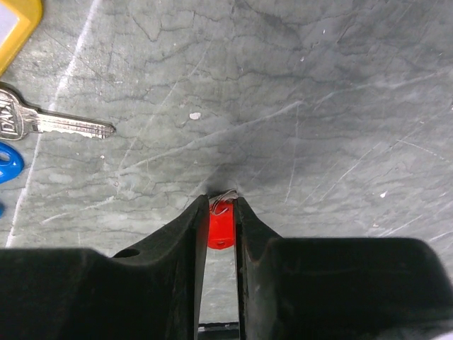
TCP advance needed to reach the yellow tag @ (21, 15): 0.7 cm
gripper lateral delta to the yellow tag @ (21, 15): left 6.1 cm
